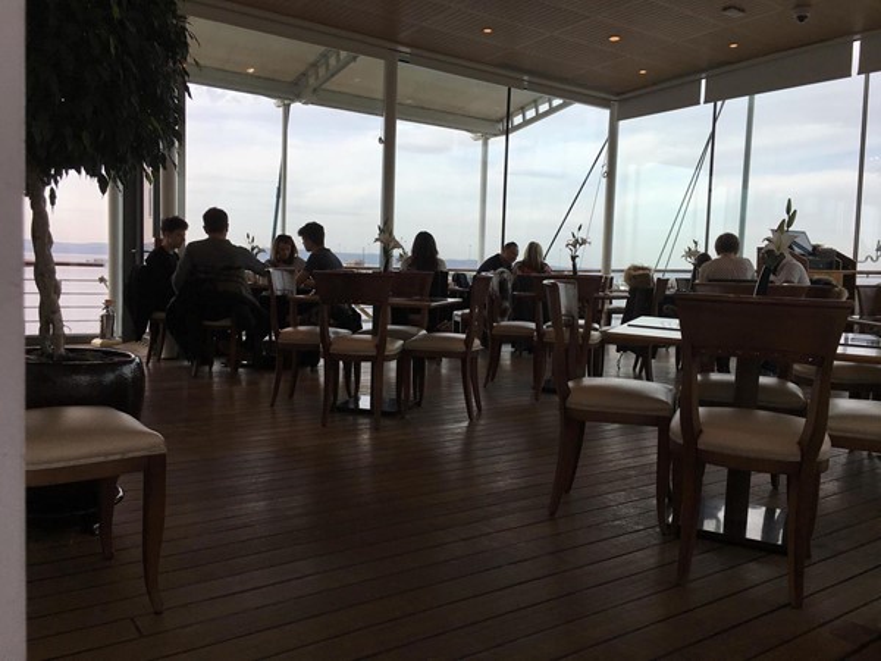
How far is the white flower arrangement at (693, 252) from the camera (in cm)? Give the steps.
Endpoints: (698, 241), (685, 261)
Physical size ≈ 35.0 cm
Size in pixels = √((698 − 685)² + (261 − 241)²) = 24 px
Focal length ≈ 680 px
Distance = focal length × physical size / size in pixels = 680 × 35.0 / 24 = 991.7 cm
